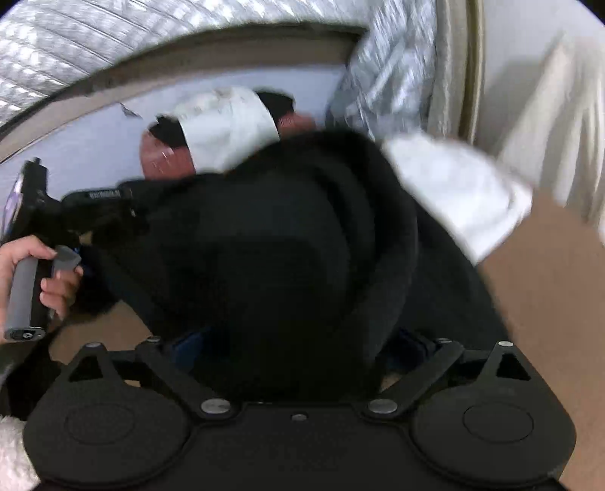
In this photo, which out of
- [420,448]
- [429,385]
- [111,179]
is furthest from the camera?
[111,179]

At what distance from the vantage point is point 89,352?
7.1 centimetres

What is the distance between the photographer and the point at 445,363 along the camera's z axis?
7.3cm

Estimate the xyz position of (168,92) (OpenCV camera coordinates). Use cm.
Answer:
(-41.2, -55.7, 72.3)

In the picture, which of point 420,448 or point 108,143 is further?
point 108,143

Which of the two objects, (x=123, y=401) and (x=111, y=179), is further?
(x=111, y=179)

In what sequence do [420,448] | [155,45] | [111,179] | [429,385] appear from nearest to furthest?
[420,448] < [429,385] < [155,45] < [111,179]

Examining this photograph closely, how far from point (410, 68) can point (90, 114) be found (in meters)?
1.14

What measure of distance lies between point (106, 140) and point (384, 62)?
39.95 inches

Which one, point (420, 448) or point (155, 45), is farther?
point (155, 45)

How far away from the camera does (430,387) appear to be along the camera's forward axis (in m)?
0.06

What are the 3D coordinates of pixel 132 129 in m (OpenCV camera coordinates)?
(-0.536, -0.444, 0.740)

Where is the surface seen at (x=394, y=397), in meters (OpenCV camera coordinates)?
(0.024, 0.032, 0.060)

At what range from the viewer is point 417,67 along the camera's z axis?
0.81m

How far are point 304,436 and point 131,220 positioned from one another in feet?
0.91

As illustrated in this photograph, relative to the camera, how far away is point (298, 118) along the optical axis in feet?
2.05

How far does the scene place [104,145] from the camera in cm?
72.1

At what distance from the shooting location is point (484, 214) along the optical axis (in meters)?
0.34

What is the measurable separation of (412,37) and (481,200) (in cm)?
86.5

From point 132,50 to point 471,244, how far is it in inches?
36.98

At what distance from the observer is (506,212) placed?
34.7 cm

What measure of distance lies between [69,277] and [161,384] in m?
0.28

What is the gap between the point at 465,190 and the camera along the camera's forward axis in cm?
36.5
